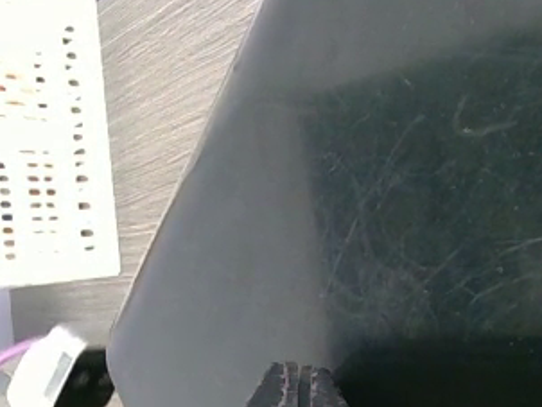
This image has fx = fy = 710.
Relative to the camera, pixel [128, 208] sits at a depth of 62 centimetres.
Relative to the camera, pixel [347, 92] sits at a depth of 15 centimetres.
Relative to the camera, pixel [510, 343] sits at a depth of 12 centimetres.
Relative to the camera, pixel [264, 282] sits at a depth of 16 centimetres.
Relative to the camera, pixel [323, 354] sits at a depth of 15 centimetres.
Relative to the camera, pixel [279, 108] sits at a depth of 16 centimetres.
